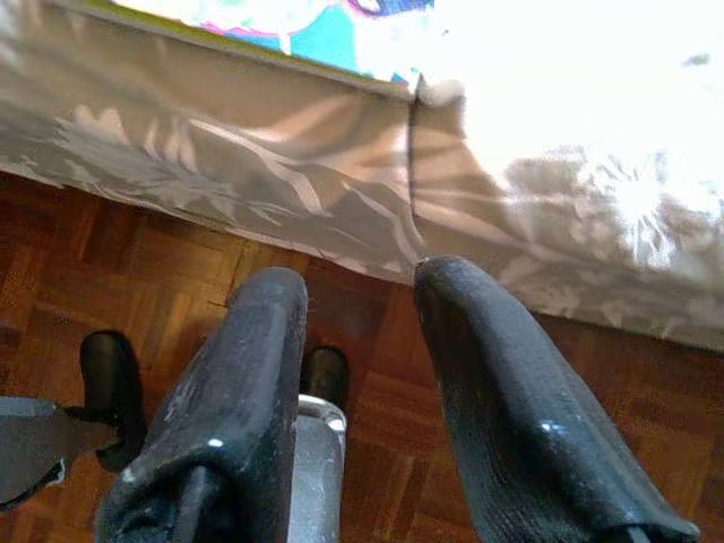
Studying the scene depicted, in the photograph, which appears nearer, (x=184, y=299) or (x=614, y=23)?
(x=614, y=23)

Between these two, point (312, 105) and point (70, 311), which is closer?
point (312, 105)

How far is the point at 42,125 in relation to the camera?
276 millimetres

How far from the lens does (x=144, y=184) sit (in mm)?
338

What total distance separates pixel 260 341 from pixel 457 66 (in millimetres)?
197

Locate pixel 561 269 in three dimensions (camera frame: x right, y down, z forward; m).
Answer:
(0.126, 0.001, 0.286)

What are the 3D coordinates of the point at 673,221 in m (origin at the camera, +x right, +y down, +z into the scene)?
(0.173, -0.026, 0.252)

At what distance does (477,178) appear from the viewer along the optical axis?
0.249 meters

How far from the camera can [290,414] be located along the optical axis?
0.068 m

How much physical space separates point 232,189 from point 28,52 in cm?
12.6

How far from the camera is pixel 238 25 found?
0.222m

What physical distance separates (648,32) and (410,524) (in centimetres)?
68.4

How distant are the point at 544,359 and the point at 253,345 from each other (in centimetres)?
4.0

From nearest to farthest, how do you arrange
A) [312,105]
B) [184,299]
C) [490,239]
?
[312,105]
[490,239]
[184,299]

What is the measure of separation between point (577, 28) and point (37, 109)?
12.02 inches

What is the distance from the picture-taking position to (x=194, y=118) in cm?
25.2

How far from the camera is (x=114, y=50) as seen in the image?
23.6cm

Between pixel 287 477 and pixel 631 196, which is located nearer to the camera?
pixel 287 477

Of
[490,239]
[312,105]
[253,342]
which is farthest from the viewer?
[490,239]

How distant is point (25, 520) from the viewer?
27.18 inches

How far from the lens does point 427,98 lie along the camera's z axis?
22.6 cm

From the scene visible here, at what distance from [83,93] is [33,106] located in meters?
0.036

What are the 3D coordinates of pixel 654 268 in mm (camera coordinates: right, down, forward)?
(172, 0, 267)
